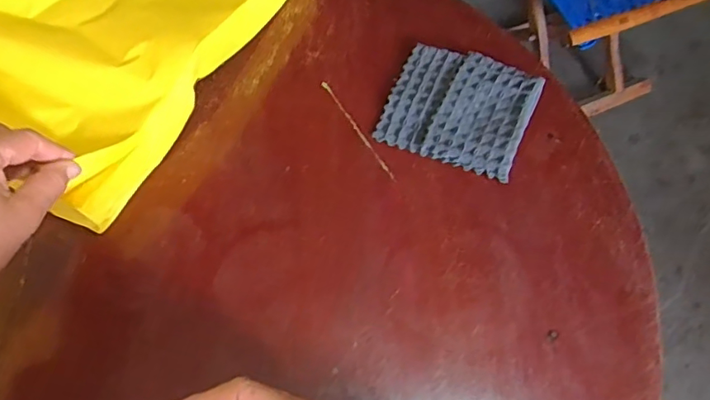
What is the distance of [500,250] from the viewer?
43.4cm

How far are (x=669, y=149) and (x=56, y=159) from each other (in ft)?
3.56

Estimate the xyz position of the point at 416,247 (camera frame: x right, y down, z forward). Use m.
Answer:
(0.051, 0.039, 0.433)

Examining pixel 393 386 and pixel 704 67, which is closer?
pixel 393 386

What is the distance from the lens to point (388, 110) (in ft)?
1.61

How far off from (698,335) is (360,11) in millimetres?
787

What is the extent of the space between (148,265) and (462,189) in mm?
273

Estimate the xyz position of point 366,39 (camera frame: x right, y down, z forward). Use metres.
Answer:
(0.012, -0.166, 0.540)

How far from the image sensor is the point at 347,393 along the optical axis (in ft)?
1.24

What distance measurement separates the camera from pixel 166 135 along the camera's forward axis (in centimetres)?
44.6

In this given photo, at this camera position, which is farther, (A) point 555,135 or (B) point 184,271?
(A) point 555,135

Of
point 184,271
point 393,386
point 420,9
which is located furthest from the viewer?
point 420,9

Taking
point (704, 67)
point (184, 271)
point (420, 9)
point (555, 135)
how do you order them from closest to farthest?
1. point (184, 271)
2. point (555, 135)
3. point (420, 9)
4. point (704, 67)

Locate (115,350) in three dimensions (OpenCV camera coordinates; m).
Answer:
(-0.184, 0.115, 0.402)

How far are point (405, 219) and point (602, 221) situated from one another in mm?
166

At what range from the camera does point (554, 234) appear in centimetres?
43.9

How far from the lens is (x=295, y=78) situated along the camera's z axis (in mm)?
516

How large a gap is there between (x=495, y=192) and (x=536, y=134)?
76mm

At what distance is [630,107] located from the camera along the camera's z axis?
113.7 cm

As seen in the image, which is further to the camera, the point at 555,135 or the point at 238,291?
the point at 555,135

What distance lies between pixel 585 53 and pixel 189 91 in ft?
3.04

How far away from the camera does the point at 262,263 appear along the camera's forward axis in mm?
428

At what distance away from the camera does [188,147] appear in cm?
47.5
